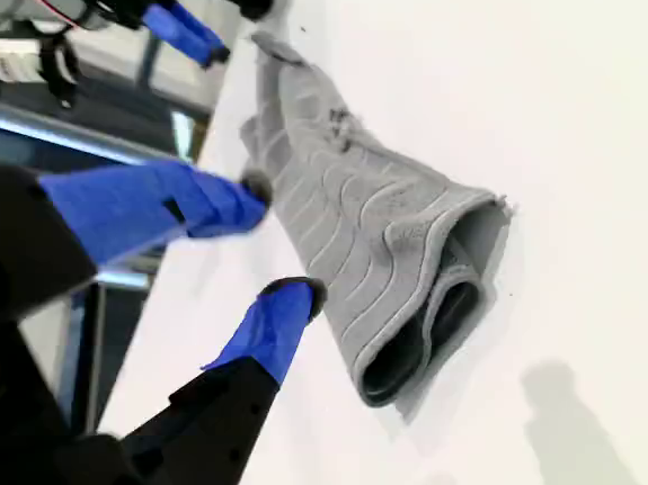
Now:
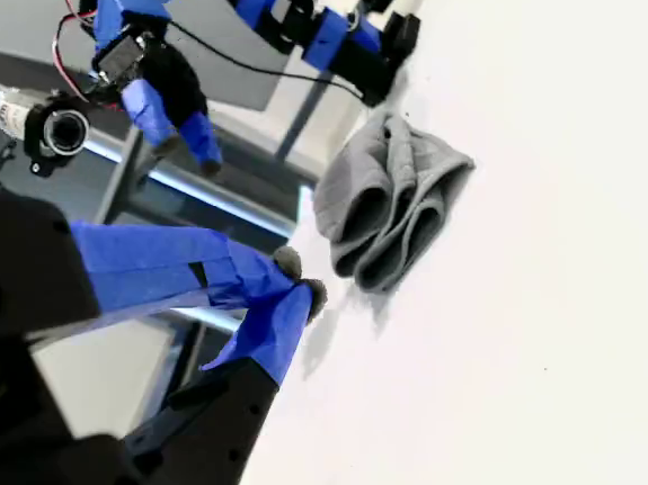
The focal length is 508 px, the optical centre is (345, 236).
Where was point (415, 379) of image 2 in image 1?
hidden
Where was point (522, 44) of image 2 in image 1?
out of view
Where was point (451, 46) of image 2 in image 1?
out of view
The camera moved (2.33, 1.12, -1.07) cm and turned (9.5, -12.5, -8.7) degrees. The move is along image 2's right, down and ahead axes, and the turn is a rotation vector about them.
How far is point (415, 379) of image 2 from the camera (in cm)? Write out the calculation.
In image 1: hidden, so can't triangulate
Depth by eye ≈ 26.1 cm
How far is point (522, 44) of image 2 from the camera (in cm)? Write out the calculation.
In image 1: out of view, so can't triangulate
Depth by eye ≈ 33.5 cm
